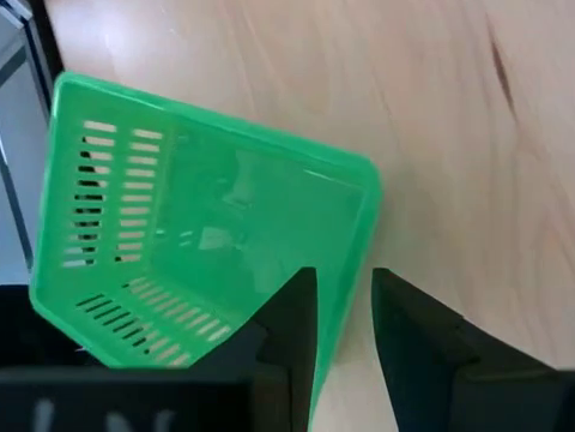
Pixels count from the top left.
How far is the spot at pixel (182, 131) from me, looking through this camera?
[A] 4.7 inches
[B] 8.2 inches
[B]
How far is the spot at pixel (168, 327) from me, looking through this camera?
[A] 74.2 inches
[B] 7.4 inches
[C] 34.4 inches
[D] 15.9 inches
[B]
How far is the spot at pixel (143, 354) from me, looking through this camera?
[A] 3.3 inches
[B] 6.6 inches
[B]
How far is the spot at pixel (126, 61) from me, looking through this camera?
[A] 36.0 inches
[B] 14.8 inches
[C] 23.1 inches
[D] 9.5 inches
[D]
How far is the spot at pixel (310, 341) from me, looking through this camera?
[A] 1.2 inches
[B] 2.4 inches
[B]
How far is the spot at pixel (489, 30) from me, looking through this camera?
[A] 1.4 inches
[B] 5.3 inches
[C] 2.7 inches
[B]
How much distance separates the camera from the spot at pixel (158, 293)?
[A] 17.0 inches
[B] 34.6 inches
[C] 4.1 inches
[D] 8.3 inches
[D]
